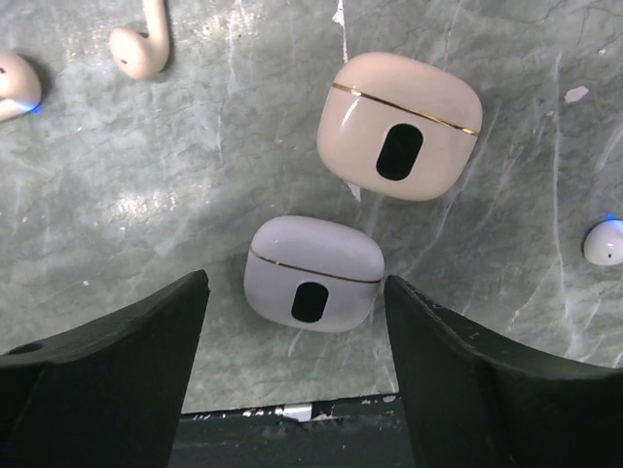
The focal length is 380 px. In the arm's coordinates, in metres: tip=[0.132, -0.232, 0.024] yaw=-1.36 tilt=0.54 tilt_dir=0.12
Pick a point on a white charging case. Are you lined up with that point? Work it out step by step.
White charging case: pixel (311, 273)
Going straight down, the gripper lands at: (295, 281)
Error right in the image ≈ 0.006 m
Error up in the image ≈ 0.006 m
Image right, in the arm's axes = (cos(yaw), sin(yaw)) = (cos(-1.36), sin(-1.36)) = (0.209, -0.978)
Image up, in the arm's axes = (-sin(yaw), cos(yaw)) = (0.978, 0.209)
Move = error right × image right + error up × image up = 0.006 × (0.209, -0.978) + 0.006 × (0.978, 0.209) = (0.007, -0.005) m
Goal = tip + move = (0.132, -0.232) + (0.007, -0.005) = (0.139, -0.237) m
Length of the move = √(0.007² + (-0.005)²) = 0.009 m
Lined up (within 0.02 m)? 0.009 < 0.02, so yes
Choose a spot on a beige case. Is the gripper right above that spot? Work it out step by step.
Beige case: pixel (399, 127)
Going straight down, the gripper lands at: (295, 281)
Error right in the image ≈ 0.034 m
Error up in the image ≈ 0.058 m
Image right, in the arm's axes = (cos(yaw), sin(yaw)) = (cos(-1.36), sin(-1.36)) = (0.209, -0.978)
Image up, in the arm's axes = (-sin(yaw), cos(yaw)) = (0.978, 0.209)
Move = error right × image right + error up × image up = 0.034 × (0.209, -0.978) + 0.058 × (0.978, 0.209) = (0.064, -0.021) m
Goal = tip + move = (0.132, -0.232) + (0.064, -0.021) = (0.196, -0.253) m
Length of the move = √(0.064² + (-0.021)²) = 0.067 m
Lined up (within 0.02 m)? 0.067 ≥ 0.02, so no
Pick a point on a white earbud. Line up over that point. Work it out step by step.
White earbud: pixel (604, 242)
Going straight down, the gripper lands at: (295, 281)
Error right in the image ≈ 0.128 m
Error up in the image ≈ 0.011 m
Image right, in the arm's axes = (cos(yaw), sin(yaw)) = (cos(-1.36), sin(-1.36)) = (0.209, -0.978)
Image up, in the arm's axes = (-sin(yaw), cos(yaw)) = (0.978, 0.209)
Move = error right × image right + error up × image up = 0.128 × (0.209, -0.978) + 0.011 × (0.978, 0.209) = (0.038, -0.123) m
Goal = tip + move = (0.132, -0.232) + (0.038, -0.123) = (0.170, -0.355) m
Length of the move = √(0.038² + (-0.123)²) = 0.129 m
Already lined up (within 0.02 m)? 0.129 ≥ 0.02, so no
